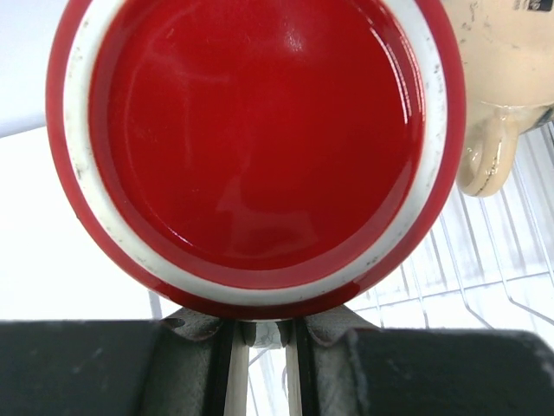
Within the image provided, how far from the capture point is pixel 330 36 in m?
0.079

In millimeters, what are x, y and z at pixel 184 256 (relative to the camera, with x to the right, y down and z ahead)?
(-23, 11, 83)

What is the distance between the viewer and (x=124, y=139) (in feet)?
0.274

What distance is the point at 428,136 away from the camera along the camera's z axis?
7.6 centimetres

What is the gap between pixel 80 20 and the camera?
0.071 metres

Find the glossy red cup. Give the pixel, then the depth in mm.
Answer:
(260,139), 84 mm

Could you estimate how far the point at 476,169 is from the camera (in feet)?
0.660

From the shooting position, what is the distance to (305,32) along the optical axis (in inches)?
3.10

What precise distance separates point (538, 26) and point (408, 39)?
144 mm

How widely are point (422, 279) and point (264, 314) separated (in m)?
0.226

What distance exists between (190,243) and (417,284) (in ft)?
0.762

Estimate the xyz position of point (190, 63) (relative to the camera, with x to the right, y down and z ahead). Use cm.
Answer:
(-2.1, -3.6, 8.2)

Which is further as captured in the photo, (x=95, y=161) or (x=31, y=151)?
(x=31, y=151)

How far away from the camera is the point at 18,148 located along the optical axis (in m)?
0.346

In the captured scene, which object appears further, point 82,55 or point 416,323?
point 416,323

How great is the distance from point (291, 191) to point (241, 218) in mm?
14

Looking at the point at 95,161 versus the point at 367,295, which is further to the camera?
the point at 367,295

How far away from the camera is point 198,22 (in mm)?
79
